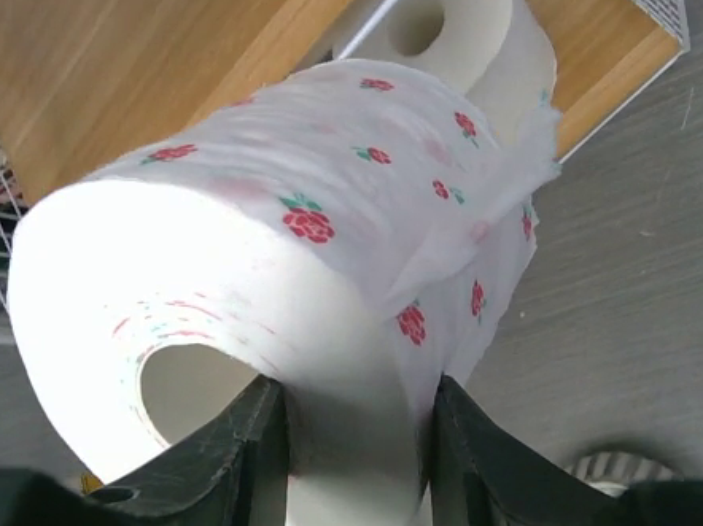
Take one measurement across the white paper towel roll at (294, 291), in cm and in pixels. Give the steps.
Real span ≈ 9.7 cm
Opposite edges: (65, 189), (470, 370)
Span in pixels = √((470 − 65)² + (370 − 189)²) = 444 px
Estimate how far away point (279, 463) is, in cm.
11.6
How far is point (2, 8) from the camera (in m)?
0.32
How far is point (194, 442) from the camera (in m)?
0.10
